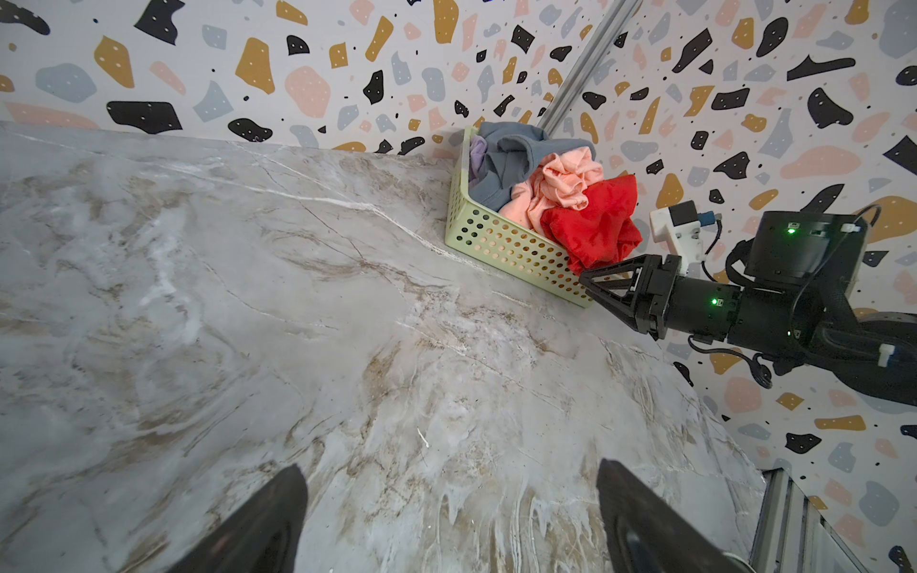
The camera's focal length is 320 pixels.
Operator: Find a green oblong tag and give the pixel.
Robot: green oblong tag not visible
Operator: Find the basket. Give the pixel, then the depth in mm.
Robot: (x=495, y=242), 446mm
